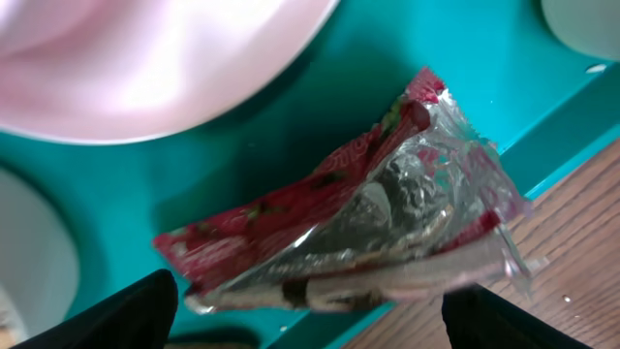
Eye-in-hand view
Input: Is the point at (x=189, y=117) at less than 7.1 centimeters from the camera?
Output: no
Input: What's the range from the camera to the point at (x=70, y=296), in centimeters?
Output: Roughly 12.8 centimeters.
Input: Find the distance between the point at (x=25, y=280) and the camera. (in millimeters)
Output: Estimated at 105 millimeters.
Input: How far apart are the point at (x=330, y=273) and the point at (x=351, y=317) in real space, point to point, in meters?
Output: Looks like 0.070 meters.
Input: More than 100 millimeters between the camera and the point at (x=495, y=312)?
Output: no
